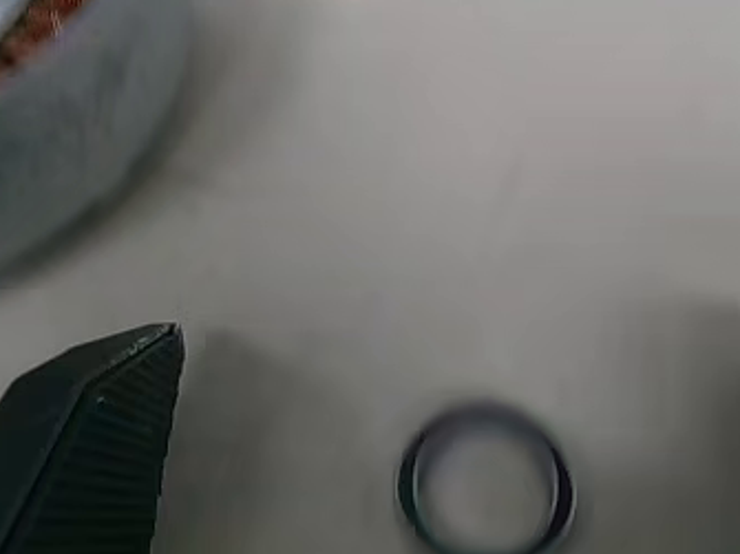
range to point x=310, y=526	9.9 cm
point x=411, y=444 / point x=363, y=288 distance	2.2 cm
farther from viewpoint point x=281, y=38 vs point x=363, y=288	point x=281, y=38
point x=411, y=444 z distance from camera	10.5 cm
